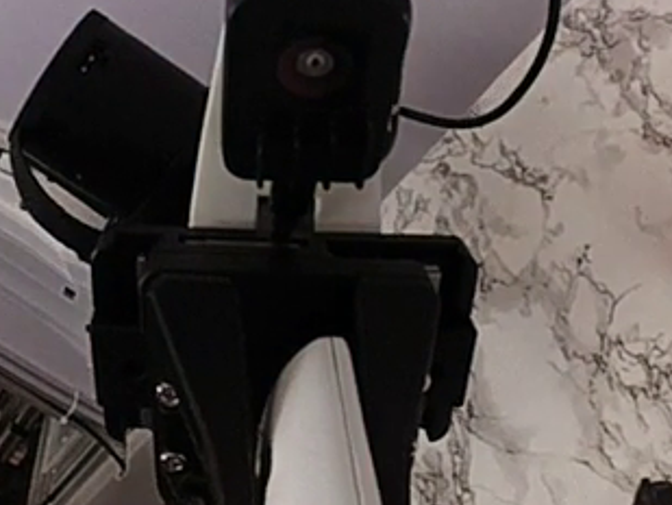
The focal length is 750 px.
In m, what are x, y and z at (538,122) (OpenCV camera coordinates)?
(0.156, -0.099, 0.557)

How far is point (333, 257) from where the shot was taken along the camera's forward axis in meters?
0.184

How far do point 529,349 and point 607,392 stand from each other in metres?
0.072

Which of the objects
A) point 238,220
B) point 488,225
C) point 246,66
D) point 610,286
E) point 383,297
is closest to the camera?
point 246,66

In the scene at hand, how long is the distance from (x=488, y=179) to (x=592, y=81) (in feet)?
0.363

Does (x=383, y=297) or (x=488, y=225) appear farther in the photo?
(x=488, y=225)

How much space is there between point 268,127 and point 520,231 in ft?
1.228

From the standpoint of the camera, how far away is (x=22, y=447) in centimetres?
125.6

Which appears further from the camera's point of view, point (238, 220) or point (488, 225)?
point (488, 225)

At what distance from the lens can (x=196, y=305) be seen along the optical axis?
16.4 cm

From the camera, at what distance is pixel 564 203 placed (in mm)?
483

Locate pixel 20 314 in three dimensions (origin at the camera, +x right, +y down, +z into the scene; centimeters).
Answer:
(-33.7, 7.2, 75.7)

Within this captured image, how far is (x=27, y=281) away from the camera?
448mm

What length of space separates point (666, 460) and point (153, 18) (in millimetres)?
544

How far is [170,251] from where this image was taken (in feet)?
0.592

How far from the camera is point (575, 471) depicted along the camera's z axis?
1.188 ft

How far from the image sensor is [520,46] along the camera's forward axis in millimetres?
702

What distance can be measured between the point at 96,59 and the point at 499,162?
1.293ft

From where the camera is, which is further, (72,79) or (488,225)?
(488,225)

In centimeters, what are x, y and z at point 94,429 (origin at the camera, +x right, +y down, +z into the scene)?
(-27.3, 20.4, 81.0)

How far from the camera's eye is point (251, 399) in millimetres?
157

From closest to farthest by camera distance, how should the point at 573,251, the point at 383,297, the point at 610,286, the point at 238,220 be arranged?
the point at 383,297, the point at 238,220, the point at 610,286, the point at 573,251

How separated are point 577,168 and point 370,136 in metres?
0.368
